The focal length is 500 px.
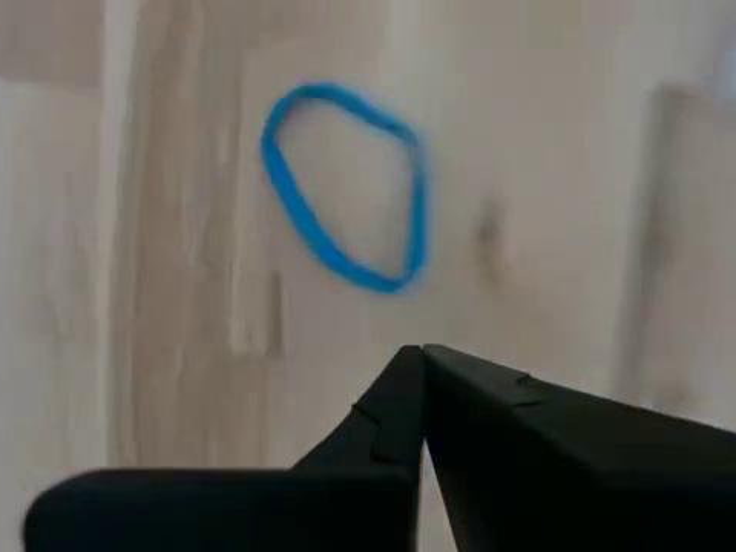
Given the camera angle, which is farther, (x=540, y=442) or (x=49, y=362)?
(x=49, y=362)

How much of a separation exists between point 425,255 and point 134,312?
9.8 centimetres

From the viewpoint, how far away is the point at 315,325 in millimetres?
167

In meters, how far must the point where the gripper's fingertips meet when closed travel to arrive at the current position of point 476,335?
0.065

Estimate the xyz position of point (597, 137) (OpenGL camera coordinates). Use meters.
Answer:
(0.077, 0.046, -0.165)

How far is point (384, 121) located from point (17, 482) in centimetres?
17.2

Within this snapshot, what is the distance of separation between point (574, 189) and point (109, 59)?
157 mm

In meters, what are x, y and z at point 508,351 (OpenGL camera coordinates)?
(0.048, -0.026, -0.170)

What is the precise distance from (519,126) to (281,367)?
11.2 centimetres

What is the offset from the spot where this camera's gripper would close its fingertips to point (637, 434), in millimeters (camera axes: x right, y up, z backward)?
(19, 1, 52)

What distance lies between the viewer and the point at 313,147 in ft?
0.533

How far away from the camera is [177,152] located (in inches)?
6.34

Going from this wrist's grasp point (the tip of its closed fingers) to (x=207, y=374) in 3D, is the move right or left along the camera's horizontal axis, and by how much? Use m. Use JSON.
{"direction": "left", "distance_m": 0.065}

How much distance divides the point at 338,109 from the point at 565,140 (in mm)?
76

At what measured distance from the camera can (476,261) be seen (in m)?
0.167

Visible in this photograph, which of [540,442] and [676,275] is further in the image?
[676,275]

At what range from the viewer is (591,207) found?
16.7 cm

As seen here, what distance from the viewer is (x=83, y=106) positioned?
0.521ft

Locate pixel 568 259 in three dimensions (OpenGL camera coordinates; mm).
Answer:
(68, 5, -168)

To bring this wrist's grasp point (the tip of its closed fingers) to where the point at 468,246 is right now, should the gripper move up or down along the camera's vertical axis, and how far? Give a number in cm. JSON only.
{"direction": "up", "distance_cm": 2.9}

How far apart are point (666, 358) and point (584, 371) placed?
0.097ft

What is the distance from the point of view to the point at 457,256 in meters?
0.167

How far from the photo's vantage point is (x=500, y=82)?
0.163 metres

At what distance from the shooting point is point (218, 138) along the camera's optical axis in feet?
0.529
